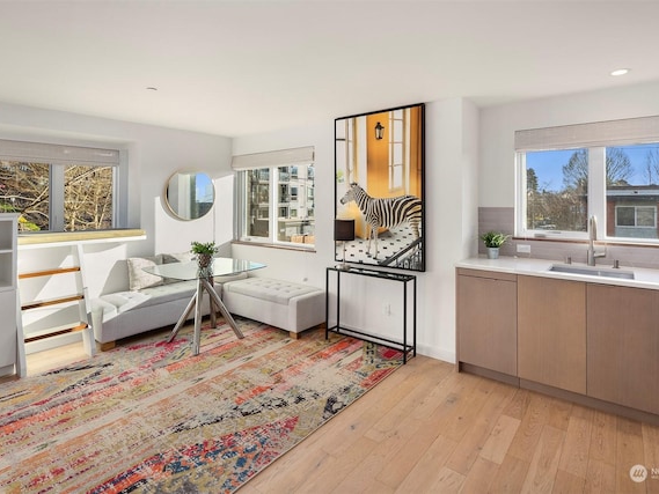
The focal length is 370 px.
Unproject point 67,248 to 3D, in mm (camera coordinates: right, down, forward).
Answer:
(-2738, 12, 4027)

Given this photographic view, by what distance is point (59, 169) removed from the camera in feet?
13.7

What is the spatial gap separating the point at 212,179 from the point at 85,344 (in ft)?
8.17

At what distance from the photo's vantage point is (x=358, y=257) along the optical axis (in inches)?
154

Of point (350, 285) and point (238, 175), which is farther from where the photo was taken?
point (238, 175)

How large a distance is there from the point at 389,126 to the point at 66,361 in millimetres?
3665

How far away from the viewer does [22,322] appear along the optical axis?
3.50 metres

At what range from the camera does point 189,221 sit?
4.96m

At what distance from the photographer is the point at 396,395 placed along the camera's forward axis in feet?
9.09

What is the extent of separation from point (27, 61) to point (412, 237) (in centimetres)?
314

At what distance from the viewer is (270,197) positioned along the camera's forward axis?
5090 mm

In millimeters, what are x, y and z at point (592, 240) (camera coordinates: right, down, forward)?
(2104, -56, 2886)

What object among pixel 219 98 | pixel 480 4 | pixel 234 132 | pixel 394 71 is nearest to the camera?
pixel 480 4

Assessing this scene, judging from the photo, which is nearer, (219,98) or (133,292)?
(219,98)

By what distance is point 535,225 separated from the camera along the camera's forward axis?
3337mm

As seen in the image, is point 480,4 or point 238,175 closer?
point 480,4

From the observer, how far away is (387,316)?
3.76 meters

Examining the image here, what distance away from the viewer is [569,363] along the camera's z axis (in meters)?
2.57

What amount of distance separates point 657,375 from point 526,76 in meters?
2.17

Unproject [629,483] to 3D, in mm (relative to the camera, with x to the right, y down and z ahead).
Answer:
(1543, 1214, 1848)

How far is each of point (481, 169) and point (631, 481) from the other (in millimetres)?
2556

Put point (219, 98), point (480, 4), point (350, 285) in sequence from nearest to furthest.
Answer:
point (480, 4)
point (219, 98)
point (350, 285)

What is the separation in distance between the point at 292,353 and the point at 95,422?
1587mm
